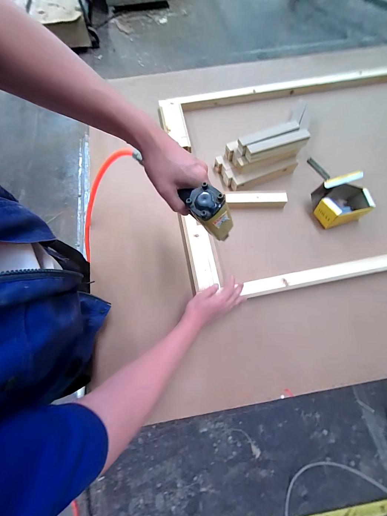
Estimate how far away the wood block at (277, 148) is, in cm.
60.6
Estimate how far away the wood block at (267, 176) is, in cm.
65.8
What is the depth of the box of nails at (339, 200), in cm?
59.5
